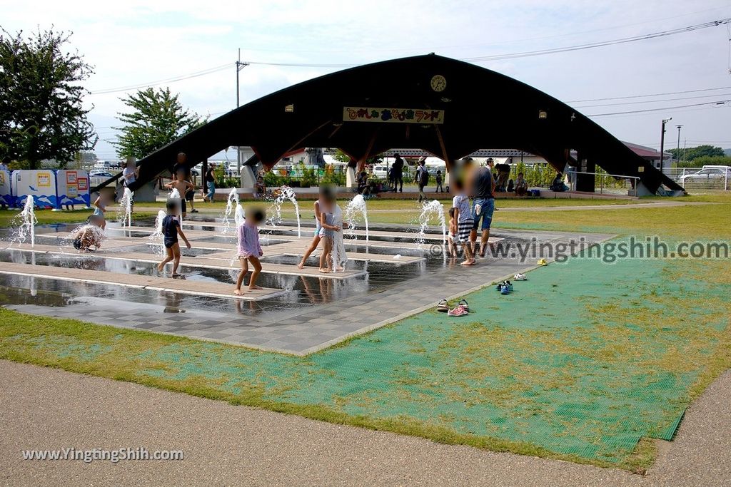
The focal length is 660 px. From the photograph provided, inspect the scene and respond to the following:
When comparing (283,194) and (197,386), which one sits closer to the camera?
(197,386)

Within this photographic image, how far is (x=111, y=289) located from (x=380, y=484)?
742 cm

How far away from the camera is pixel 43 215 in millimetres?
22672

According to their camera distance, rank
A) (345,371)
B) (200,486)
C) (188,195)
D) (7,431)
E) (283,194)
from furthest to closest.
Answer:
(283,194) > (188,195) > (345,371) > (7,431) > (200,486)

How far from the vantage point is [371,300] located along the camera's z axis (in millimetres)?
9258

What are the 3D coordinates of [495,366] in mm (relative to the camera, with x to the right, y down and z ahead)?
(1208, 1139, 6090)

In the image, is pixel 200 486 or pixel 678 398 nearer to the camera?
pixel 200 486

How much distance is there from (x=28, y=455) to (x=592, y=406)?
411 cm

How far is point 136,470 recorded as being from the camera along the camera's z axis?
13.9 ft

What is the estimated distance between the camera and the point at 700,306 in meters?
8.42

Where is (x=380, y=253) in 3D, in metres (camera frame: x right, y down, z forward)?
(0.33, 0.22, 14.16)

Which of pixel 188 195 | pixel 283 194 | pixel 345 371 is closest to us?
pixel 345 371

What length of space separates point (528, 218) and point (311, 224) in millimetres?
7077

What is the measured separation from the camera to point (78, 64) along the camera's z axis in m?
31.4

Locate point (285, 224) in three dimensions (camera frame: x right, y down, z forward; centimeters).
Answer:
(-249, -60, 2052)

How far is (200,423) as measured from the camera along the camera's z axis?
4891 millimetres

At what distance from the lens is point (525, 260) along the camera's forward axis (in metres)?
12.7

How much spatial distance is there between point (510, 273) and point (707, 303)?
11.1 ft

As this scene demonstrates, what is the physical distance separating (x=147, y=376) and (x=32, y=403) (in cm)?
93

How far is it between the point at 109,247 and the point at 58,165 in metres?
20.5

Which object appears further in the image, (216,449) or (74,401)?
(74,401)

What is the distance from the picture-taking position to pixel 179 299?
30.8 feet

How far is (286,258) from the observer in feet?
44.1
